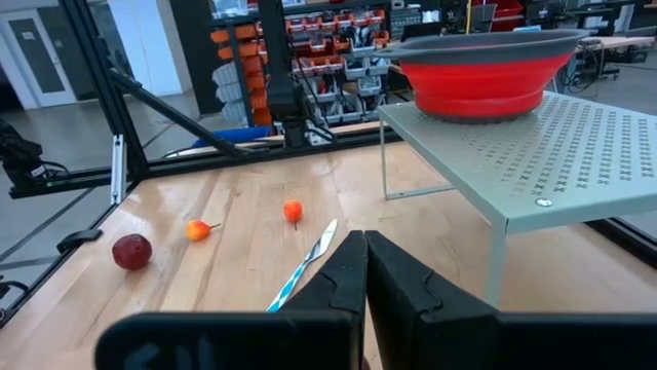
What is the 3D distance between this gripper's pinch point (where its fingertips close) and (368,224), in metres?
0.380

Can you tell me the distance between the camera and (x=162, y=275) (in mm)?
430

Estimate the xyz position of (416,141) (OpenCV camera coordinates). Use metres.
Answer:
(0.088, -0.046, 0.340)

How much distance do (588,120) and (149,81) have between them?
18.852 feet

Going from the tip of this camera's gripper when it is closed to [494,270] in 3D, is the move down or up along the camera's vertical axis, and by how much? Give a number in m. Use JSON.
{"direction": "down", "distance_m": 0.040}

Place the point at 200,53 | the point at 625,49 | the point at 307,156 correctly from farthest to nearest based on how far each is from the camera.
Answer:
the point at 200,53 > the point at 625,49 > the point at 307,156

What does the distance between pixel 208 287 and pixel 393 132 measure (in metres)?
0.556

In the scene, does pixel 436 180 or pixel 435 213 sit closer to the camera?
pixel 435 213

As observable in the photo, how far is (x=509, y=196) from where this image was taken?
0.720ft

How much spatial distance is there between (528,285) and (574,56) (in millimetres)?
2837

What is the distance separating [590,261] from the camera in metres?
0.367

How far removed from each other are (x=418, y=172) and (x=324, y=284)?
582 millimetres

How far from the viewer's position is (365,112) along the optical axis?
2.434 meters

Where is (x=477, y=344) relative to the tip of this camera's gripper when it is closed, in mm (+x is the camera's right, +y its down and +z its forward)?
(6, 0, -71)

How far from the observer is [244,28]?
100.16 inches

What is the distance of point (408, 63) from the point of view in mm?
357

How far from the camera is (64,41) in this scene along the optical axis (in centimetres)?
465.3

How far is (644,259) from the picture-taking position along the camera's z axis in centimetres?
35.8

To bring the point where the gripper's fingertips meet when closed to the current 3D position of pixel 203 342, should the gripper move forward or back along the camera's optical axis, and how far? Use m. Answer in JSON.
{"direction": "back", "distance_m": 0.075}

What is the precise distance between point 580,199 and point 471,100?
0.167m

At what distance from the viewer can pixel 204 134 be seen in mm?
726

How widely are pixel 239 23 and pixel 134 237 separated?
2.539m

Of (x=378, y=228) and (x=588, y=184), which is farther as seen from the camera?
(x=378, y=228)

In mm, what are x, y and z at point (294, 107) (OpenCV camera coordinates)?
(-79, -170, 716)

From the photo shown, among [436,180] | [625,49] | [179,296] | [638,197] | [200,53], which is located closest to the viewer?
[638,197]

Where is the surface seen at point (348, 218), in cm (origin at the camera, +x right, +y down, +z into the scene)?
(2.8, 4.9, 50.5)

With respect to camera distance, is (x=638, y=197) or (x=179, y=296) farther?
(x=179, y=296)
